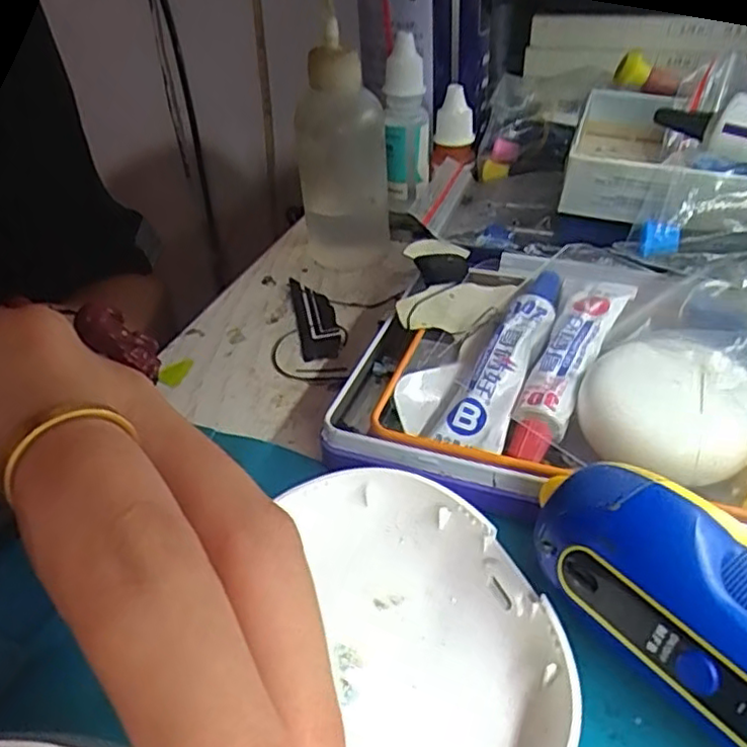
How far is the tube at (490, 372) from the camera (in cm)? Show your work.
Edges: (559, 277), (458, 444)
Actual span ≈ 6.1 cm
Span in the image = √((559 - 458)² + (444 - 277)²) = 195 px
Focal length ≈ 670 px
Distance from the camera = focal length × actual span / span in the image = 670 × 6.1 / 195 = 21.0 cm
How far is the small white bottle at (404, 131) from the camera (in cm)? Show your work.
Edges: (401, 30), (406, 209)
Actual span ≈ 8.4 cm
Span in the image = √((406 - 401)² + (209 - 30)²) = 179 px
Distance from the camera = focal length × actual span / span in the image = 670 × 8.4 / 179 = 31.4 cm
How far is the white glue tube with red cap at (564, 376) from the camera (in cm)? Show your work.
Edges: (608, 283), (519, 459)
Actual span ≈ 6.0 cm
Span in the image = √((608 - 519)² + (459 - 283)²) = 197 px
Distance from the camera = focal length × actual span / span in the image = 670 × 6.0 / 197 = 20.4 cm
